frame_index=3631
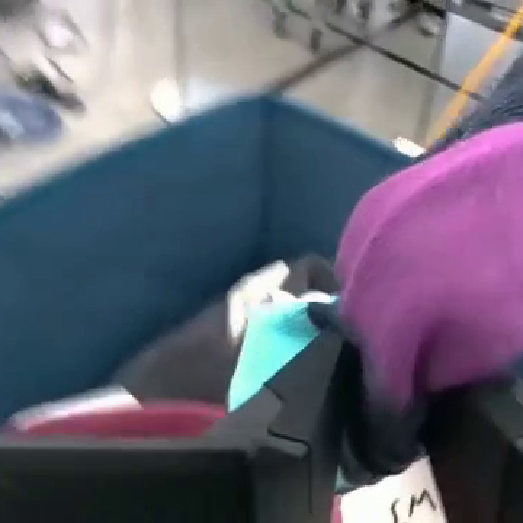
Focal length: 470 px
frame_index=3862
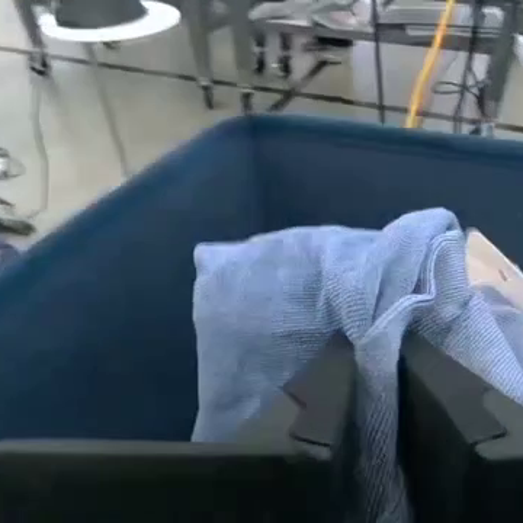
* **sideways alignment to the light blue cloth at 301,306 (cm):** left by 1.8
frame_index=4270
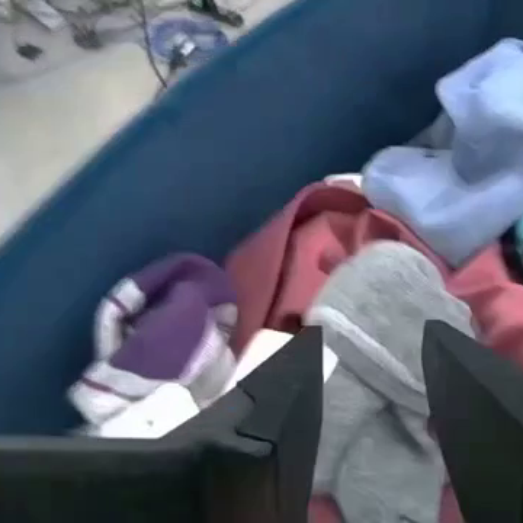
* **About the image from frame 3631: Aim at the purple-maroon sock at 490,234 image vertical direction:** up
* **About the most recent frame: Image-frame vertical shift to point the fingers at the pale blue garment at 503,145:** up
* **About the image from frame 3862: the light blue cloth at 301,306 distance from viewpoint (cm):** 11.1
